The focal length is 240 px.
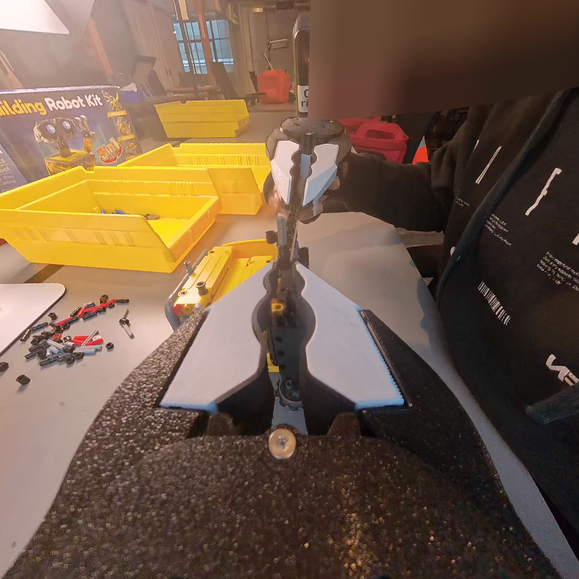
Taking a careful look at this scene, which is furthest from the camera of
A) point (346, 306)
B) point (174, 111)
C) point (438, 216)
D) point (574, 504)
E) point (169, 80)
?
point (169, 80)

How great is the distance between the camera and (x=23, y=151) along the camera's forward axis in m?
0.443

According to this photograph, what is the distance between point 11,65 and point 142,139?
1.609 ft

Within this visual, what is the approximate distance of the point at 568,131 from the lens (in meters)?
0.166

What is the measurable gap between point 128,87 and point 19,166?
35.5 cm

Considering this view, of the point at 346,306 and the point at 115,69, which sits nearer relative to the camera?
the point at 346,306

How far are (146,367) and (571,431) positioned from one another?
24.7 centimetres

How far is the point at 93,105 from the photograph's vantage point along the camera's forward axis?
51.0 centimetres

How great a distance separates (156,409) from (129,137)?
0.749 metres

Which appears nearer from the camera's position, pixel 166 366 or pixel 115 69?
pixel 166 366

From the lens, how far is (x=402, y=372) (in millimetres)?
72

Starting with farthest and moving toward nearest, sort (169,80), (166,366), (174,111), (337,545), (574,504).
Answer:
1. (169,80)
2. (174,111)
3. (574,504)
4. (166,366)
5. (337,545)

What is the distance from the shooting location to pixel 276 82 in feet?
9.324

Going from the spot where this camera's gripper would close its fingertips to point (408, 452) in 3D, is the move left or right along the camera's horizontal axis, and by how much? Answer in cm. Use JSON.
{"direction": "right", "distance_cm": 2.7}

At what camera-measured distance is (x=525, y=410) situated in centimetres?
17.6

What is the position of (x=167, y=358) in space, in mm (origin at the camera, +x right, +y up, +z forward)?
(-38, -22, 76)

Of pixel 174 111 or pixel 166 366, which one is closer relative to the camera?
pixel 166 366

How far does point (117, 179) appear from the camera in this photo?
49.8cm

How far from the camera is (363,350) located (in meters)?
0.080

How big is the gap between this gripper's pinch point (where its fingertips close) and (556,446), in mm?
217

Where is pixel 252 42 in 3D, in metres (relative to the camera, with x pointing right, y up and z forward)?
(-0.698, 4.707, 4.627)

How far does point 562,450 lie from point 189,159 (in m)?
0.817

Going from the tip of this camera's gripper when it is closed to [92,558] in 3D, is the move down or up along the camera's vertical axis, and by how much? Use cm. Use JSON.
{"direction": "down", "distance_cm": 5.6}

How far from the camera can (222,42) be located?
4.513m

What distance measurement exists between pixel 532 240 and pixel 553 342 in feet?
0.243

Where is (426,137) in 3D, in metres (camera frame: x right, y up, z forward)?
(1.879, 2.094, 3.337)

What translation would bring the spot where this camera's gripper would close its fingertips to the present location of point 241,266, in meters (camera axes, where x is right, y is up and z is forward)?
(-0.045, 0.007, 0.074)
